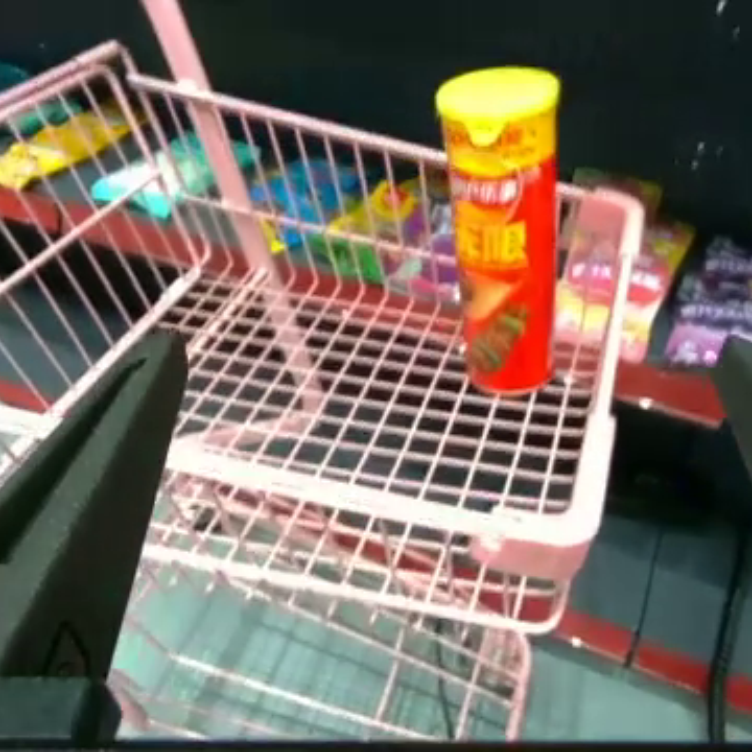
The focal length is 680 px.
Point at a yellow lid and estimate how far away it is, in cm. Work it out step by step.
Position in the image: (491, 97)
Edge pixels: (440, 109), (559, 87)
Size in pixels = √((559 − 440)² + (109 − 87)²) = 121 px
Real size ≈ 6.9 cm
Distance from the camera = focal length × real size ÷ size in pixels = 680 × 6.9 ÷ 121 = 38.8 cm
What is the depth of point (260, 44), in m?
0.952
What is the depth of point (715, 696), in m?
0.844
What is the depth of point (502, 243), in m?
0.418
